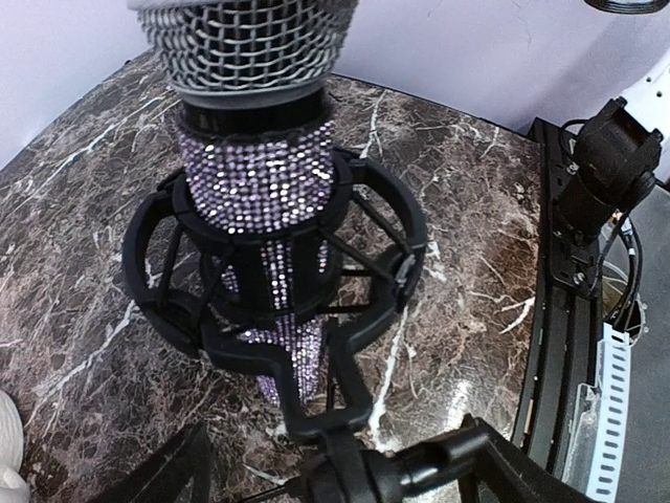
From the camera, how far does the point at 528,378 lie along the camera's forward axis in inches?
10.09

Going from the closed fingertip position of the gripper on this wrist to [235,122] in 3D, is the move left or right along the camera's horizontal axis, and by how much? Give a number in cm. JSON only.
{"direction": "left", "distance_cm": 2.2}

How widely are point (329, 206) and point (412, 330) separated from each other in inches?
8.17

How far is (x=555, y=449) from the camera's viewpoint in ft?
0.723

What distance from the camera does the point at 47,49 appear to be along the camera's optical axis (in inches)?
15.27

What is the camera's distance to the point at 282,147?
0.076m

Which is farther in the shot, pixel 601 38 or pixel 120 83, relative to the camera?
pixel 120 83

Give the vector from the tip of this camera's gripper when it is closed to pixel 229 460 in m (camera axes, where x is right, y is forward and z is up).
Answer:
(-0.070, 0.125, -0.091)

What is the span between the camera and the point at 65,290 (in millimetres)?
280

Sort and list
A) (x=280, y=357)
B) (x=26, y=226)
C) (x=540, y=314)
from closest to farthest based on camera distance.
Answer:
1. (x=280, y=357)
2. (x=540, y=314)
3. (x=26, y=226)

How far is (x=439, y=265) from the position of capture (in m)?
0.314

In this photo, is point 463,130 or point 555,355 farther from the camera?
point 463,130

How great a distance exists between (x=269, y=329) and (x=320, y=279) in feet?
0.081

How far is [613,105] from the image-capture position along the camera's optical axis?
23.4 centimetres

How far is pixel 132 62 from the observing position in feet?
1.748

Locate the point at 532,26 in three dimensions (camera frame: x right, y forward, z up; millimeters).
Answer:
(288, 374, 315)

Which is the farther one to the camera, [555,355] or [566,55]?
[566,55]

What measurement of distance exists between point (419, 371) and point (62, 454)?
0.971ft

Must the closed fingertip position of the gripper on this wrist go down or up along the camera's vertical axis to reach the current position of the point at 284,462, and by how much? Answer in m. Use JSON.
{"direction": "down", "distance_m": 0.091}

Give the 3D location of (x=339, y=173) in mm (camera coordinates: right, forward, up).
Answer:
(4, 104, 23)

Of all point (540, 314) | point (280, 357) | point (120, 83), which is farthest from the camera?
point (120, 83)

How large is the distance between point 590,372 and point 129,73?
30.03 inches

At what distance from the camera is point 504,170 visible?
15.55 inches

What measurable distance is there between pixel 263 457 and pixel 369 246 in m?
0.198

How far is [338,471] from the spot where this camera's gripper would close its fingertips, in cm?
3.7

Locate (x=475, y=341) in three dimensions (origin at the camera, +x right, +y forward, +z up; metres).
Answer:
(0.124, 0.274, -0.073)

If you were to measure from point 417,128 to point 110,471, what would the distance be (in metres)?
0.480
